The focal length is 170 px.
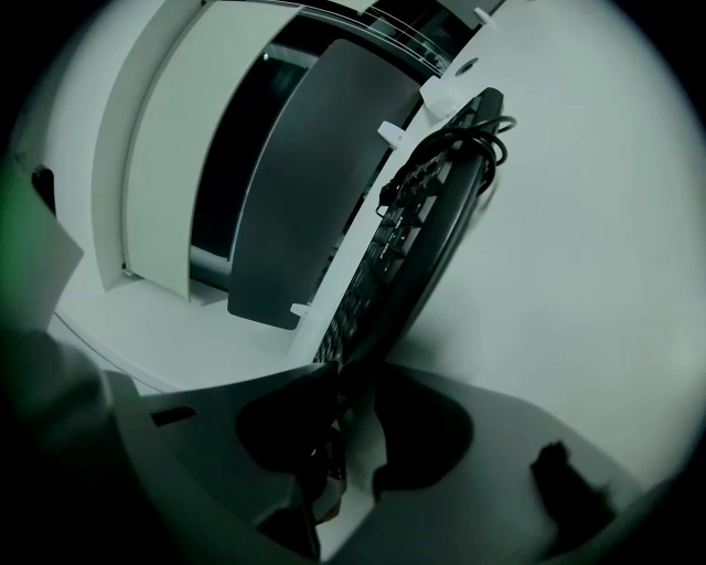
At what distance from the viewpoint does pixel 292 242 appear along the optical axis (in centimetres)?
39.8

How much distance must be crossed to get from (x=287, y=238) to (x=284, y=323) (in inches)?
11.81

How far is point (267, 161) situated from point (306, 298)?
376 millimetres

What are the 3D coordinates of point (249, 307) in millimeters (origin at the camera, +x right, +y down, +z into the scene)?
(-334, 78, 472)

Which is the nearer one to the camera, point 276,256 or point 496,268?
point 496,268

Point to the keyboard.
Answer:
(425, 222)

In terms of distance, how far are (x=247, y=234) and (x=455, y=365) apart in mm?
455

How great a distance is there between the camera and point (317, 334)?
0.372 m

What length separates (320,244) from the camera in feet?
1.372

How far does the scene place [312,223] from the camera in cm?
38.4

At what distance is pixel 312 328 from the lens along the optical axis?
0.420 meters

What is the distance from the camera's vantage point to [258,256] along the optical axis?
395mm

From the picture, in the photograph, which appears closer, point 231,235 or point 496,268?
point 496,268

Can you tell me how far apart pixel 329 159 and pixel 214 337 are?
82.5cm

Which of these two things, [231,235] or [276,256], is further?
[231,235]

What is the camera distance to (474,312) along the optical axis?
0.091 meters

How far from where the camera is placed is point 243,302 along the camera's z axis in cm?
45.9

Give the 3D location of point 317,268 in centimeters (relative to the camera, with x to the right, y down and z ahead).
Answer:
(-10.7, -3.9, 45.5)
